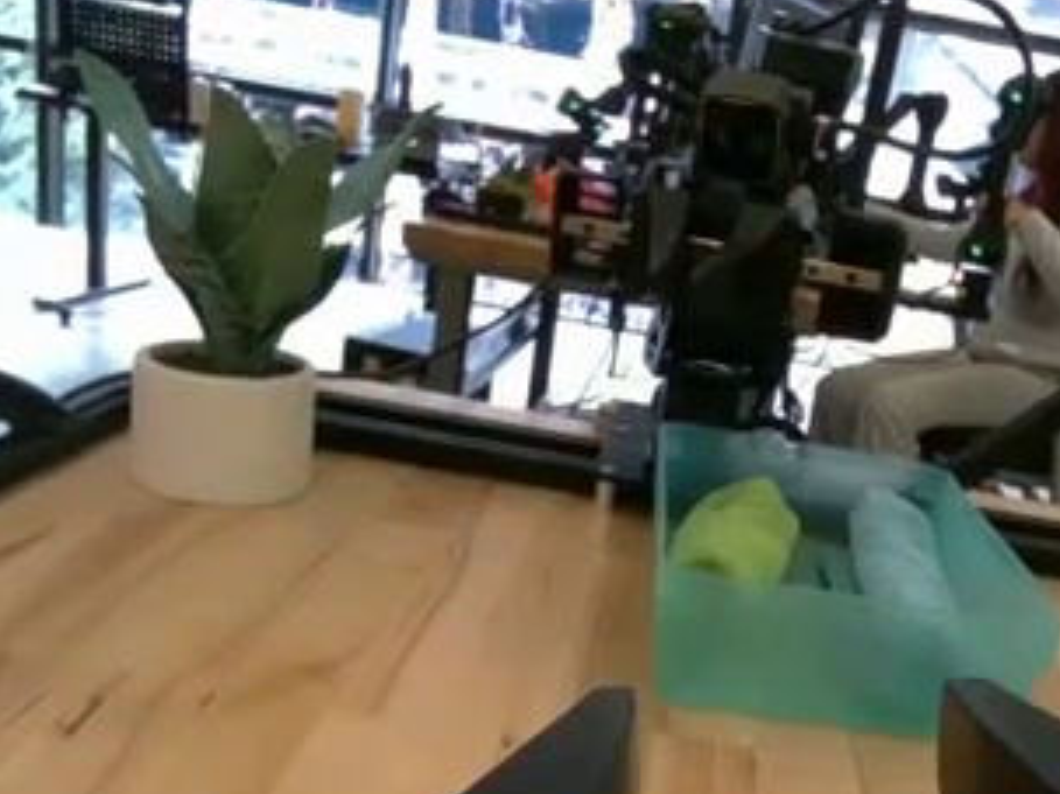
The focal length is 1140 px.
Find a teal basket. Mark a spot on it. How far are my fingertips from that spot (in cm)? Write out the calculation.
Where the fingertips would meet: at (783, 734), depth ≈ 11.0 cm
Teal basket: at (788, 652), depth ≈ 49.4 cm
Forward = object depth − fingertip depth = 49.4 − 11.0 = 38.4 cm
Right of the fingertips ≈ 3.8 cm
Down from the fingertips ≈ 3.1 cm
Total distance = √(forward² + right² + down²) = √(38.4² + 3.8² + 3.1²) = 38.7 cm
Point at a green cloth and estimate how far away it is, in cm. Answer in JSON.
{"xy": [743, 526], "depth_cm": 59.3}
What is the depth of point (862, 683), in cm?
50.1
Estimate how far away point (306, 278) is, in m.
0.622
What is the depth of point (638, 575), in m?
0.645
